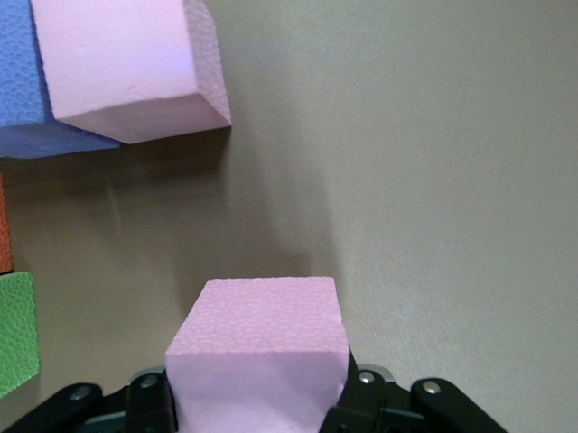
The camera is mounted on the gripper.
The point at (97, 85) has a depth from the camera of 0.139 m.
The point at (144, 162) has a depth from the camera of 0.201 m.
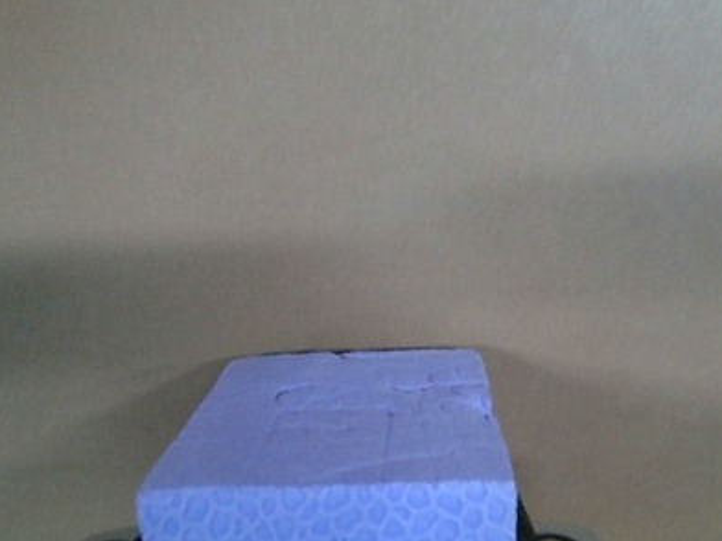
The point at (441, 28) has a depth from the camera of 0.160 m.
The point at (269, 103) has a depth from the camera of 0.167 m.
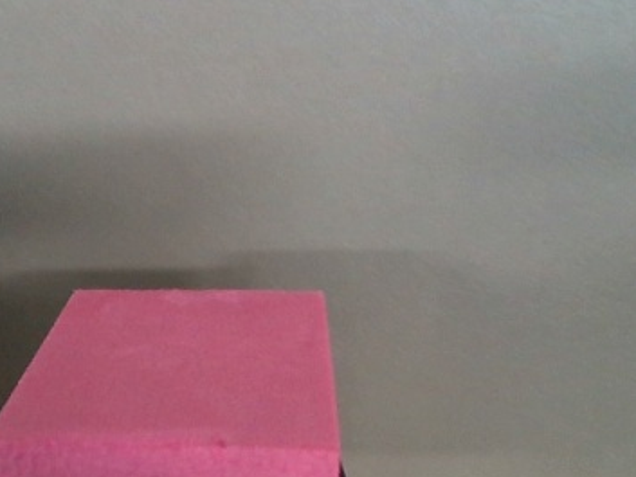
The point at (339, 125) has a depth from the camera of 0.218 m.
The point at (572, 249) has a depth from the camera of 0.235 m.
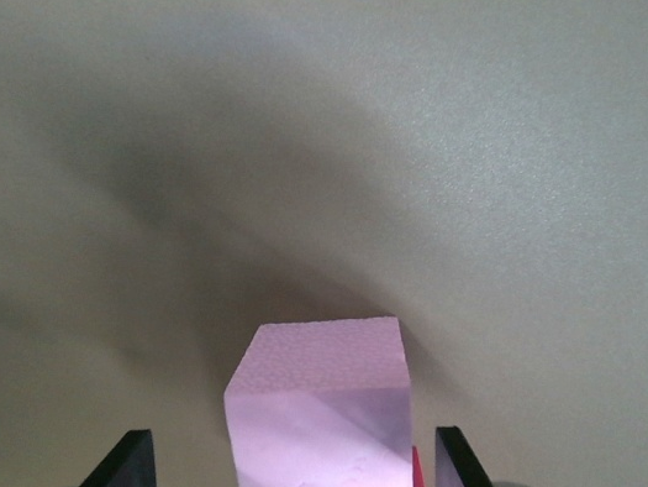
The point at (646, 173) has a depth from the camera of 0.179 m.
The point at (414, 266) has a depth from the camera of 0.194 m.
